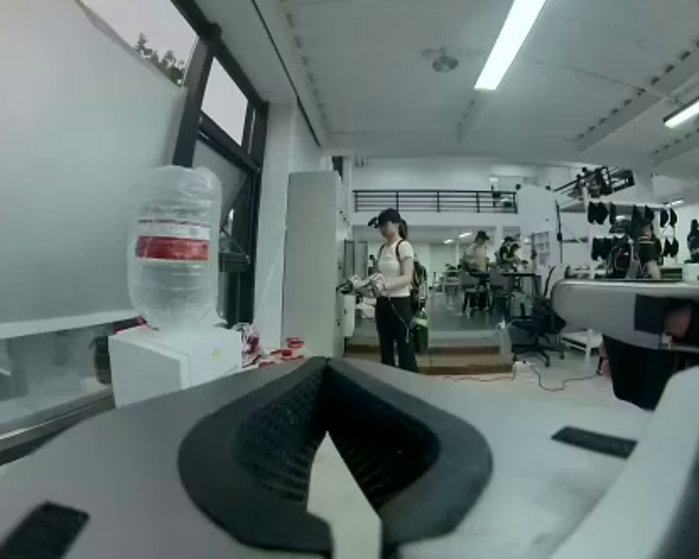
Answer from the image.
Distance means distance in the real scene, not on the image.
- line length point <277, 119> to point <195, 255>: 197.8 cm
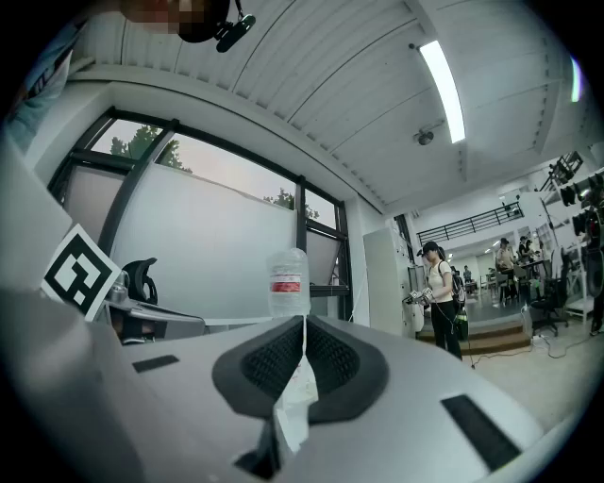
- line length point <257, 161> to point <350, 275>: 201.0 cm
